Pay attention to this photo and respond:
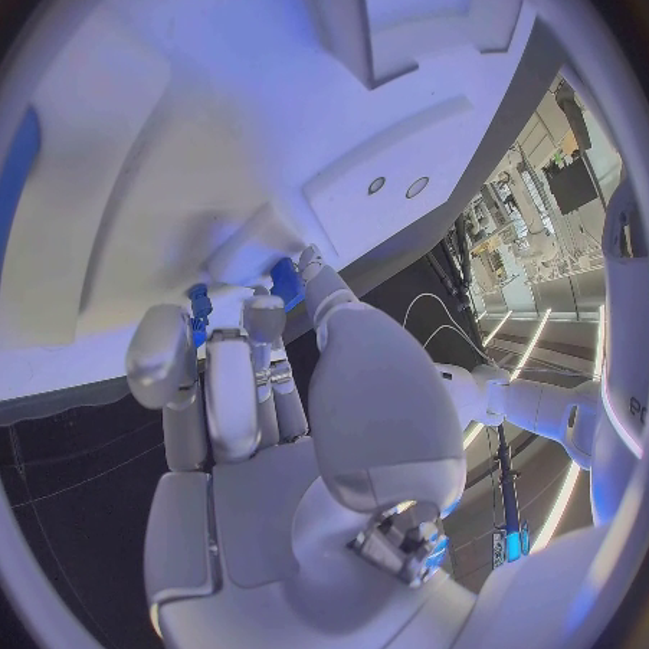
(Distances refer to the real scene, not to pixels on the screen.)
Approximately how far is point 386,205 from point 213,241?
0.405 feet

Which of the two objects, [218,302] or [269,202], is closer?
[269,202]

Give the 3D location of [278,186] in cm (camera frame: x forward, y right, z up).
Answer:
(8.0, -2.1, 5.2)

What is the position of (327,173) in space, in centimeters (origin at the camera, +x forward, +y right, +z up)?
(8.7, 0.2, 6.1)

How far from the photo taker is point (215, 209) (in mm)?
70

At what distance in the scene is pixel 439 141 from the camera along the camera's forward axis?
0.091m

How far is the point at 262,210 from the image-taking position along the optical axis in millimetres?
88

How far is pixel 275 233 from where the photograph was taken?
10.4cm

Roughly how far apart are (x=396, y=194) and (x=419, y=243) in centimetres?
28.8

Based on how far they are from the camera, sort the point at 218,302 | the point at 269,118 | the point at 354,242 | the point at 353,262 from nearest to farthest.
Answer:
the point at 269,118, the point at 218,302, the point at 354,242, the point at 353,262

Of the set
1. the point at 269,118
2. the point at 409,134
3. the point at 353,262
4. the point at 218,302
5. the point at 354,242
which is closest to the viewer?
the point at 269,118

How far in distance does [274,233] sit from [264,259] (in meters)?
0.020

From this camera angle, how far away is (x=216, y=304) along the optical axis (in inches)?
5.77

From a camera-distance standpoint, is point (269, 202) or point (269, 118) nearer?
point (269, 118)

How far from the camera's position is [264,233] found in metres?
0.098

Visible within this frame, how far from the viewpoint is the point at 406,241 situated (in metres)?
0.297

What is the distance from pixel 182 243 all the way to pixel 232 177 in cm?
3.7

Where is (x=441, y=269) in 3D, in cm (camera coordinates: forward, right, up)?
(60.7, 41.2, 15.4)

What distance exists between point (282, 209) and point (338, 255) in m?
0.100

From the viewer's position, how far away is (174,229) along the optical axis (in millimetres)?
64

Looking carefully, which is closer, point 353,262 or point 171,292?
point 171,292

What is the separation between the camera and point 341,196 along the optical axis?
102 millimetres
